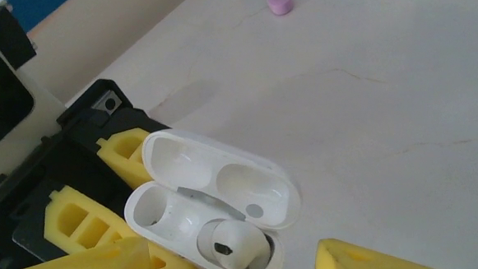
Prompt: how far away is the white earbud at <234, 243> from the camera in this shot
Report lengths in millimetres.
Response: 97 mm.

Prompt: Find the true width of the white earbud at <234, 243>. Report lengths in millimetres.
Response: 15 mm.

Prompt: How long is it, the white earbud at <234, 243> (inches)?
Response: 0.9 in.

